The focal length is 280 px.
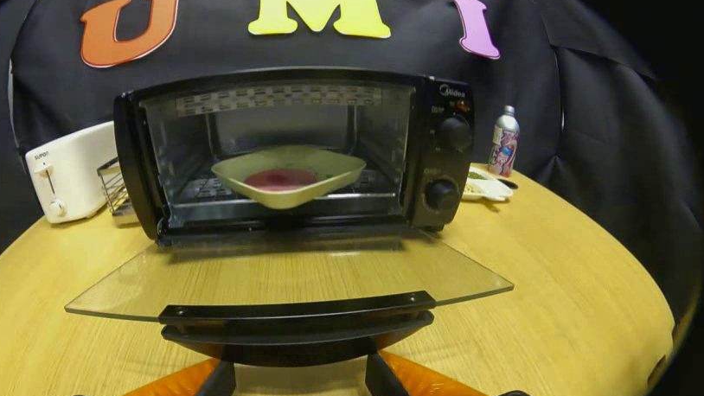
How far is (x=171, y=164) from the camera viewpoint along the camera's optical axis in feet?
0.768

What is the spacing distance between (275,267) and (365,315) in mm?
154

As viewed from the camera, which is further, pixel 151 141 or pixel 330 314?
pixel 151 141

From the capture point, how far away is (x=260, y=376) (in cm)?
12.6

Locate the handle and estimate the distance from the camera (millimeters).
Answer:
(297,320), 91 millimeters

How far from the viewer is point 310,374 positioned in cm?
13.3

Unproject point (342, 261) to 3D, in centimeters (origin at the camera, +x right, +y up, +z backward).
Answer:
(-0.8, -6.5, -24.6)

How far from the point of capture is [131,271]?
197mm

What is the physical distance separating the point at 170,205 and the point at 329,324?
0.723ft

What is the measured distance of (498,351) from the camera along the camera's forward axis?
0.509 feet

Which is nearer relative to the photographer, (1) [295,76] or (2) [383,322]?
(2) [383,322]

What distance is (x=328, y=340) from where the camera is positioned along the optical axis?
93 mm

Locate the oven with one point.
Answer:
[291, 149]

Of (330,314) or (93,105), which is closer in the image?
(330,314)

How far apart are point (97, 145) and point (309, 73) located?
38.6 centimetres

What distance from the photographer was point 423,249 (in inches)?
10.74

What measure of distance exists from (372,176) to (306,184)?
3.02 inches

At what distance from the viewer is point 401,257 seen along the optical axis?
258 mm

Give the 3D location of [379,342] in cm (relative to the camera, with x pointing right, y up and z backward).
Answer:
(1.5, -7.1, -10.6)
